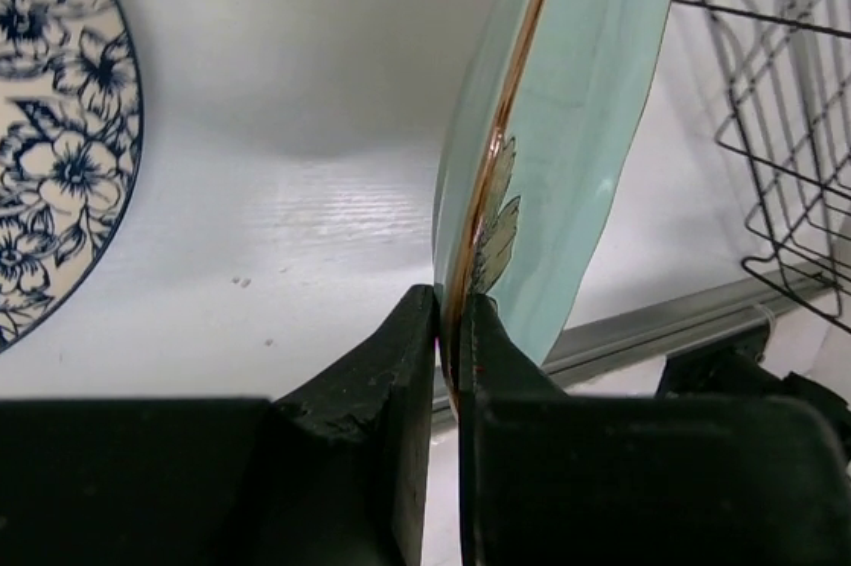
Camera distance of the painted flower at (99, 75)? 20.4 centimetres
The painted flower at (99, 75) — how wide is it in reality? 2.7 centimetres
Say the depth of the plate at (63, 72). 20.2 centimetres
